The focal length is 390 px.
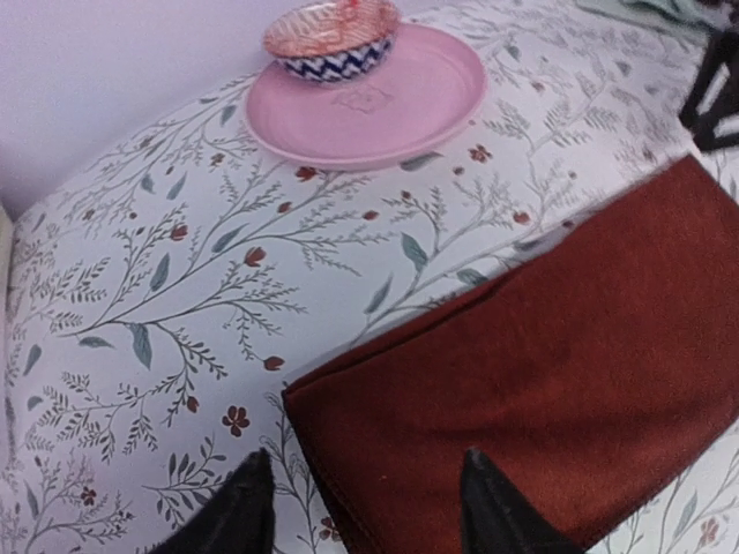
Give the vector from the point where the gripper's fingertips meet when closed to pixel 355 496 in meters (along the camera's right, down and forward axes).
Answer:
(-0.005, 0.054, 0.070)

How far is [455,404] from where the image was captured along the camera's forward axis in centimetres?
17.9

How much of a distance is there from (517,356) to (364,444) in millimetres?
87

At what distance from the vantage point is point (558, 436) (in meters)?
0.161

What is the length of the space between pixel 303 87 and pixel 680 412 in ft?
1.186

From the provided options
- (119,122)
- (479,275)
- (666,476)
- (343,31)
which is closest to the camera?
(666,476)

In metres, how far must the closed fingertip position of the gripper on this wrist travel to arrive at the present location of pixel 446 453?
0.090

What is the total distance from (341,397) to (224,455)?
0.077 m

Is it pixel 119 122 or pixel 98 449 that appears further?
pixel 119 122

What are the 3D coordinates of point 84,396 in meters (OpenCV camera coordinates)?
(-0.197, 0.088, 0.219)

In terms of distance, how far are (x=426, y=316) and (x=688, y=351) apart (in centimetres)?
15.4

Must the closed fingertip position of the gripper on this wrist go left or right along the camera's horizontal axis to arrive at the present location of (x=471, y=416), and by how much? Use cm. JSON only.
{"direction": "right", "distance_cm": 5.0}

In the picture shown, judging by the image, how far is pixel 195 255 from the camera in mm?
259

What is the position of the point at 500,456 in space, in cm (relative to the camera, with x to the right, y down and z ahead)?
(6.3, 8.6, 16.3)

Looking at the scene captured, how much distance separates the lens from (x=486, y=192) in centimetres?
24.8

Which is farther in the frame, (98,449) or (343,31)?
(343,31)

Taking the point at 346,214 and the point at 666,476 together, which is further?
the point at 346,214

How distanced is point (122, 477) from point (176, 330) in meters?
0.103

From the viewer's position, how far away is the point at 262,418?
7.85 inches

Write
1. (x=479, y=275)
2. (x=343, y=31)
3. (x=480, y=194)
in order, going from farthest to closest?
(x=343, y=31) > (x=480, y=194) > (x=479, y=275)

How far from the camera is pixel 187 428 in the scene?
0.201m

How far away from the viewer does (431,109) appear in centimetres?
28.8

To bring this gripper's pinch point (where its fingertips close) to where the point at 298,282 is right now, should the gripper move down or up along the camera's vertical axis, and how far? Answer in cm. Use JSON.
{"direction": "up", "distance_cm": 4.5}

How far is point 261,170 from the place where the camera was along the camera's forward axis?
0.290m

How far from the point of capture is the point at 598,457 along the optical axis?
0.496 ft

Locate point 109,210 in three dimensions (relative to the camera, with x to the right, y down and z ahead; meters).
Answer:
(-0.233, -0.055, 0.303)

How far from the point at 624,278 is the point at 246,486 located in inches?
8.43
